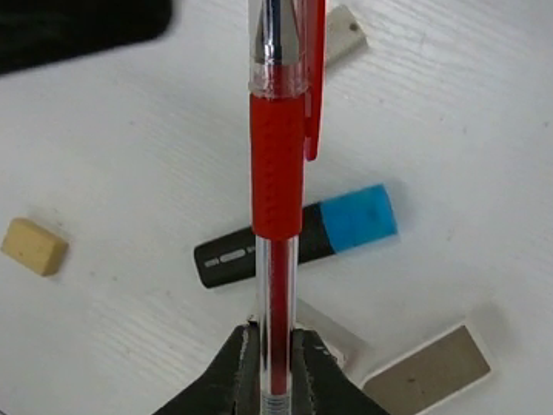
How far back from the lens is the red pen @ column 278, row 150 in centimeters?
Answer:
11.5
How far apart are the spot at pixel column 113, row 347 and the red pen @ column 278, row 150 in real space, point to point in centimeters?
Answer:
26.0
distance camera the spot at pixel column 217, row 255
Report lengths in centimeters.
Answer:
31.3
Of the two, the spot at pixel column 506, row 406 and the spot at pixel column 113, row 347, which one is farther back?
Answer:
spot at pixel column 113, row 347
